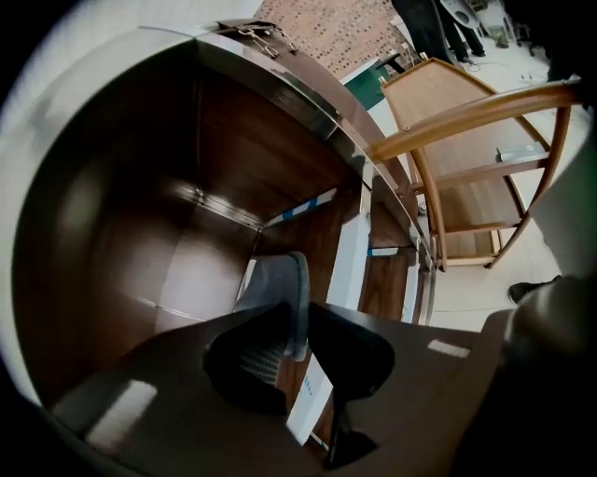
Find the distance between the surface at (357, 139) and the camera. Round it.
0.12 m
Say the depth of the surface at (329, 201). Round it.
0.21 m
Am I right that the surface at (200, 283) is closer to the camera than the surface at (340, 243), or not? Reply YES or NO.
NO
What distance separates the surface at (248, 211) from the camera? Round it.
0.41 m
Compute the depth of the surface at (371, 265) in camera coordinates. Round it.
0.41 m
